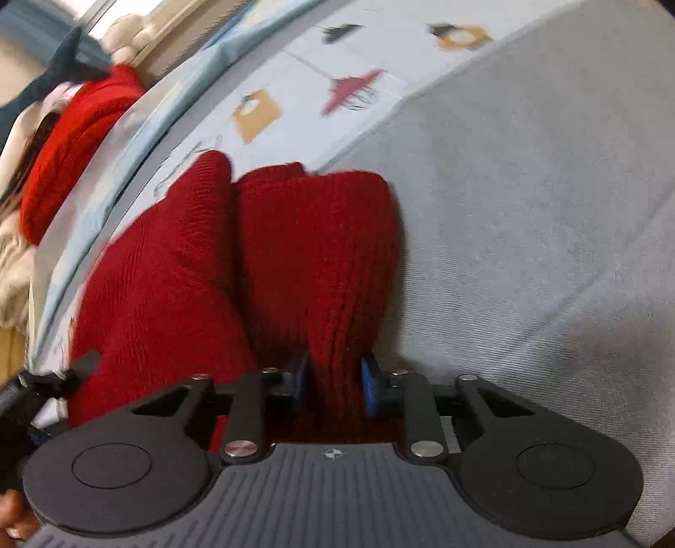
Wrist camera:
**Question:** From this vantage point, how far off is the spot at <445, 168>? Give it in millimeters. Just the number.
**Answer:** 197

**Question:** Please tell me whether the spot at <603, 252> or the spot at <405, 165> is farther from the camera.
**Answer:** spot at <405, 165>

**Question:** What's the as-the-crow-flies distance from the spot at <328, 256> to the spot at <394, 56>? Give it in millimeters. Just the number.
**Answer:** 257

**Question:** Can you measure the spot at <351, 306> to the spot at <603, 252>? Give it in millimeters. Just the number.
**Answer:** 145

